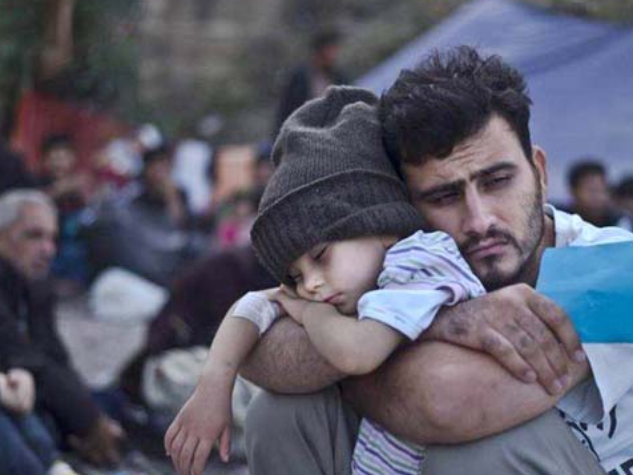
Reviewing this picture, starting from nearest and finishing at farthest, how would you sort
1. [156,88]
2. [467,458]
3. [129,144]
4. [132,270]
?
[467,458], [132,270], [129,144], [156,88]

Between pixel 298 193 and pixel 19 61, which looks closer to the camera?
pixel 298 193

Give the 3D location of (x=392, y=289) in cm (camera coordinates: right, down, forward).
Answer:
(16, 11, 253)

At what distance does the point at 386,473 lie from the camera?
107 inches

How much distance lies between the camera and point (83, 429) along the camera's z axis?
17.0 feet

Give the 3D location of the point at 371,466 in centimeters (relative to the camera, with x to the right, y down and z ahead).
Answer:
(13, 53, 275)

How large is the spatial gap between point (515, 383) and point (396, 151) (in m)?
0.70

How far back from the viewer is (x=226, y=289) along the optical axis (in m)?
6.11

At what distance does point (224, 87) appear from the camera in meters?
15.3

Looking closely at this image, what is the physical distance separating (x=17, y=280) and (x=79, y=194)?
3.92 metres

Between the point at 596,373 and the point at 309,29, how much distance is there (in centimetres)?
1392

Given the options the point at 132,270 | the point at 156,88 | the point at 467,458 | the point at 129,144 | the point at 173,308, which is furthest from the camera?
the point at 156,88

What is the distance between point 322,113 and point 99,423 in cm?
267

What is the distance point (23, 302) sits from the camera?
17.7 ft

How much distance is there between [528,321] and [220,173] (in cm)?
968

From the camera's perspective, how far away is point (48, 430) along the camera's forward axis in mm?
5132

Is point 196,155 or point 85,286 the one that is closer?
point 85,286

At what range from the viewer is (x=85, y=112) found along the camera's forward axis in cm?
1012

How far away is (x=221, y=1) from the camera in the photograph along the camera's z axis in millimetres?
17075

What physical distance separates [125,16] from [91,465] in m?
5.71

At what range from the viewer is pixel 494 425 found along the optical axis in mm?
2468

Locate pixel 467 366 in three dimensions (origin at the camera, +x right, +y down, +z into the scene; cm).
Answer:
(32, 27, 253)

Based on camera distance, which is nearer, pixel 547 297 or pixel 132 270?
pixel 547 297
